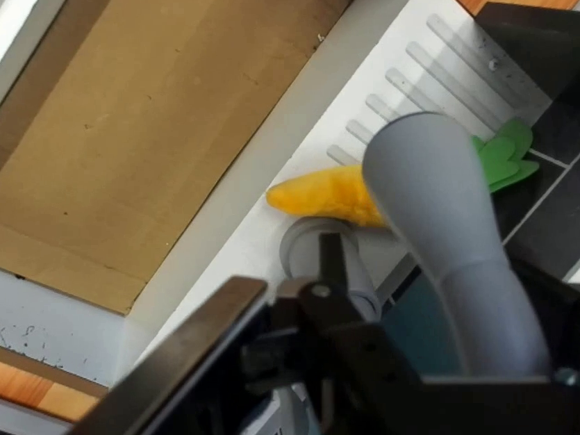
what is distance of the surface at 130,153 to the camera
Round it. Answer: It's about 37 cm away.
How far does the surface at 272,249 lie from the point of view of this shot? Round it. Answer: 32 cm from the camera.
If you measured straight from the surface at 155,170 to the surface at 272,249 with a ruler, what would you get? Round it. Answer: Approximately 12 cm.
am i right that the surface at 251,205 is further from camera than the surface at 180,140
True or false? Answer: False
